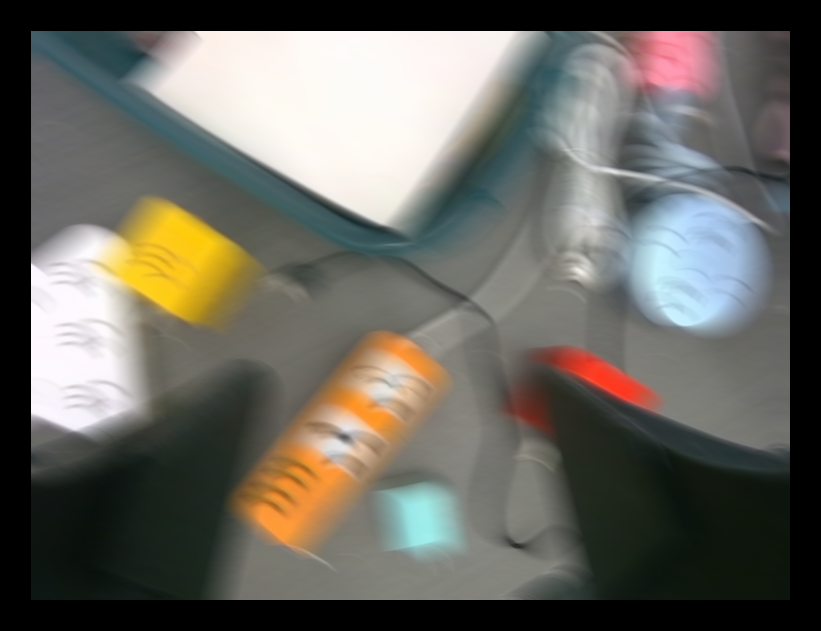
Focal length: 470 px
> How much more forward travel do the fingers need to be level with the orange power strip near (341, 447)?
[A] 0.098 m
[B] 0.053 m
B
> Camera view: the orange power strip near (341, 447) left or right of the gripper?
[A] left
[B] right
A
